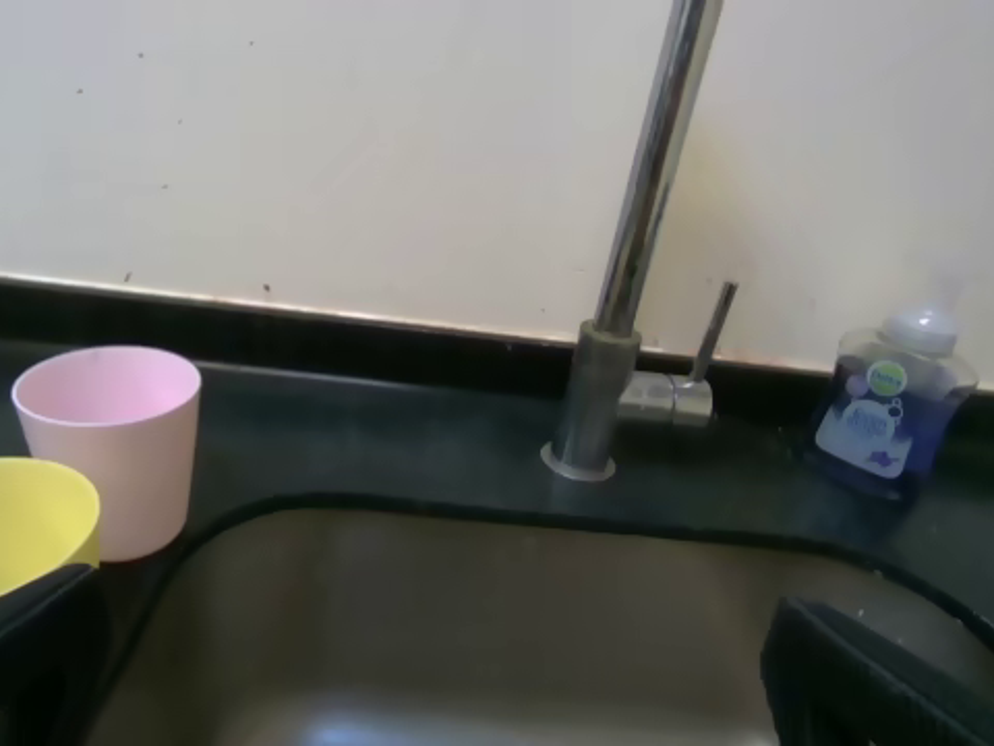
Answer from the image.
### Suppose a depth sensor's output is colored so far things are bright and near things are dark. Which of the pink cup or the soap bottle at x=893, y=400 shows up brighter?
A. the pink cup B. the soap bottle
B.

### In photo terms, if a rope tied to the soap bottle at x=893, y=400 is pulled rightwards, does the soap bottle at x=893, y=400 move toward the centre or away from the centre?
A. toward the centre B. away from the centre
B.

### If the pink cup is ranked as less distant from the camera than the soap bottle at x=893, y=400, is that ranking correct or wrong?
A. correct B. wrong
A.

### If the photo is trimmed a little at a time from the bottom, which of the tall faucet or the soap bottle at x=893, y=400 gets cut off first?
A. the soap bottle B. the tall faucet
A.

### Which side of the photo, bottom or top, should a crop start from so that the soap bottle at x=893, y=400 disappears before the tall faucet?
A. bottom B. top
A.

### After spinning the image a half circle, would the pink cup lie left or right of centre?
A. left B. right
B.

